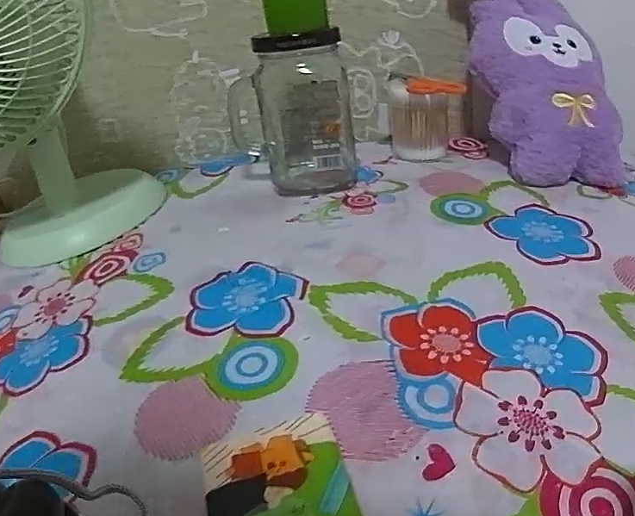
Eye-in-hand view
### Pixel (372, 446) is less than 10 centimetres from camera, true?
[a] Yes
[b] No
[b] No

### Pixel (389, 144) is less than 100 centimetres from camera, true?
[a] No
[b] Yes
[b] Yes

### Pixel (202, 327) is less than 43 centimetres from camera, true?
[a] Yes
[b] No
[a] Yes

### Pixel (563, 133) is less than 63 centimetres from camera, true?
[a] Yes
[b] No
[a] Yes

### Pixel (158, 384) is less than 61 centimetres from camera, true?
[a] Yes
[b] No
[a] Yes

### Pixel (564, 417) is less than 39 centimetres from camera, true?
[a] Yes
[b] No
[a] Yes

